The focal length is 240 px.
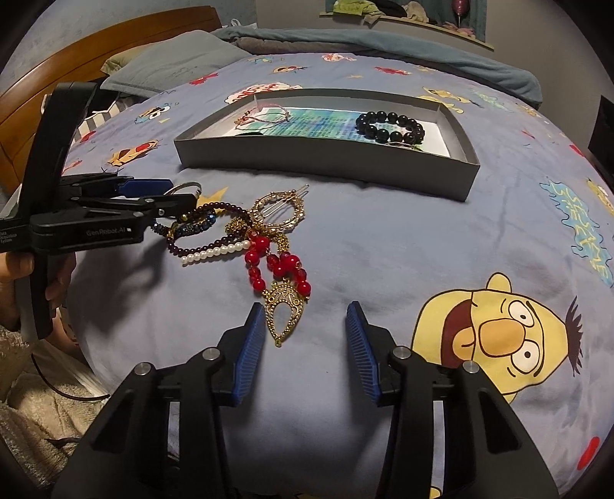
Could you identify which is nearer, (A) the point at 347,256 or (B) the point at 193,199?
(A) the point at 347,256

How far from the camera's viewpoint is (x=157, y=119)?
0.409 meters

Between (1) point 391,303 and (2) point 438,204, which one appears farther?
(2) point 438,204

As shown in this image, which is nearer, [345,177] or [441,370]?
[441,370]

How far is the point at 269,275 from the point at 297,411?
0.080 meters

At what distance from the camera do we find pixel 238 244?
0.156m

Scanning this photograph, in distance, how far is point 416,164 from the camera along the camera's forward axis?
5.92 inches

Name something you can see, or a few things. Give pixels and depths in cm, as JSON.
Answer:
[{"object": "gold pendant", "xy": [285, 313], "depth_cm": 13.0}]

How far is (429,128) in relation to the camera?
0.246 m

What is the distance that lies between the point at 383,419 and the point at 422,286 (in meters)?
0.076

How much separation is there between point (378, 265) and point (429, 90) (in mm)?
558

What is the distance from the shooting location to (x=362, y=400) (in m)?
0.099

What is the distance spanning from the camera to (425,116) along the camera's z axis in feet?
0.847

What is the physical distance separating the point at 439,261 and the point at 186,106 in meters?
0.573

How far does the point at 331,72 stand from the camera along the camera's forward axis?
0.526 m

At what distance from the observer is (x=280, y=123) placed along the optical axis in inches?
11.11

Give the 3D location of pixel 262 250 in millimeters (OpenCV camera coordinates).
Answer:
(-26, -1, 148)

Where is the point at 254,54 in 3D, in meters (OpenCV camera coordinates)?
(-0.270, -1.070, 0.927)
